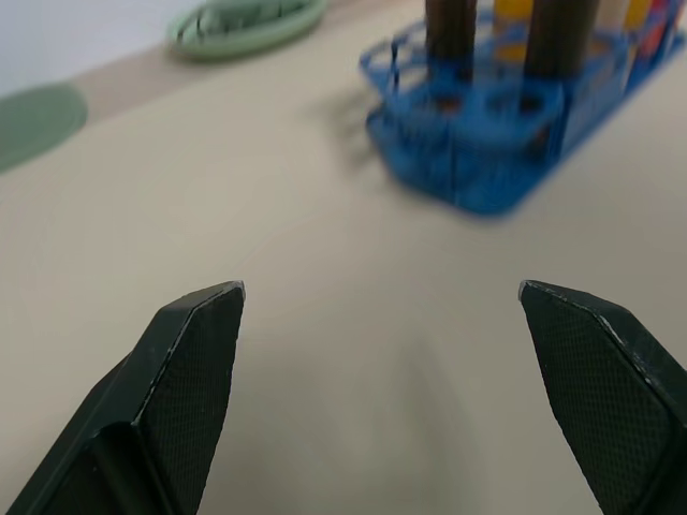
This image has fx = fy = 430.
Depth of point (371, 418) from the viewer (cm)?
Answer:
14.0 cm
Is point (194, 39) less than 20 cm out from the lens? True or false?
Answer:
False
depth of point (184, 488)
Report lengths in cm.
Answer:
6.6 cm
What's the depth of point (75, 98) in this frame (cm)?
Answer:
46.0 cm
Determine whether point (643, 87) is positioned farther from the camera than point (217, 337). True or false?
Answer:
True
Estimate the camera's range to point (589, 24). Report lengths in cm.
Answer:
19.4 cm
What's the straight distance from point (589, 24) over to point (643, 87) (cm)?
Answer:
10.8 cm
